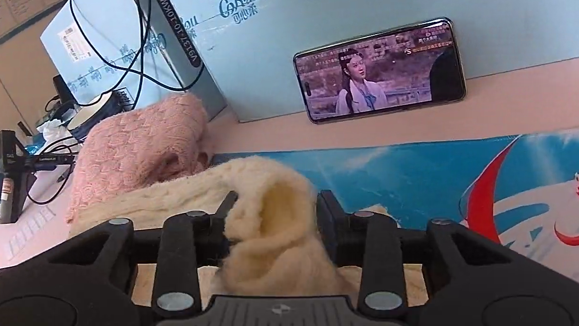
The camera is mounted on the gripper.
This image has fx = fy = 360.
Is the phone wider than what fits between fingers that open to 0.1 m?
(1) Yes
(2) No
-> (2) No
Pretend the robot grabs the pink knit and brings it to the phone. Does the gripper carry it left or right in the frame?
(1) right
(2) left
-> (1) right
